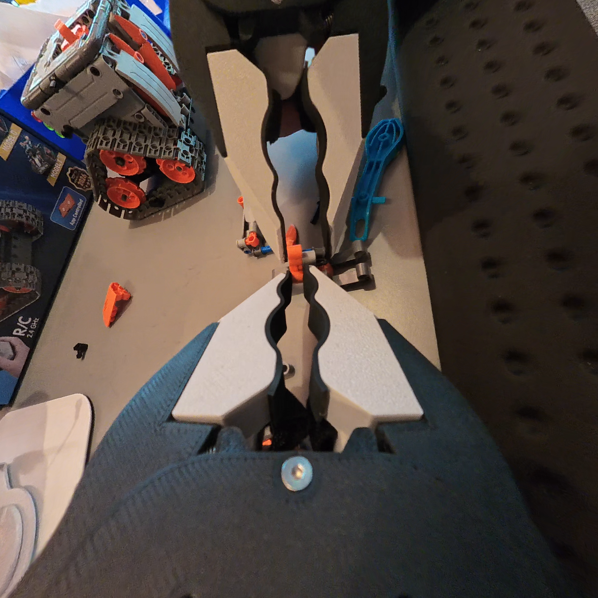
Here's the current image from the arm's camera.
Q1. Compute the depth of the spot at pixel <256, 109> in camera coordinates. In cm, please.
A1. It's 12.0 centimeters away.

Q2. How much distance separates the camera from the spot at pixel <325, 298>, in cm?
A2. Estimated at 10.7 centimeters.

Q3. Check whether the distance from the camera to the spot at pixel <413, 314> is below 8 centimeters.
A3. No

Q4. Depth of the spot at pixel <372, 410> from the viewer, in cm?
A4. The spot at pixel <372, 410> sits about 6.4 centimeters away.

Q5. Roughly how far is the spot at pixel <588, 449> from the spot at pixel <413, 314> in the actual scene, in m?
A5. approx 0.080 meters

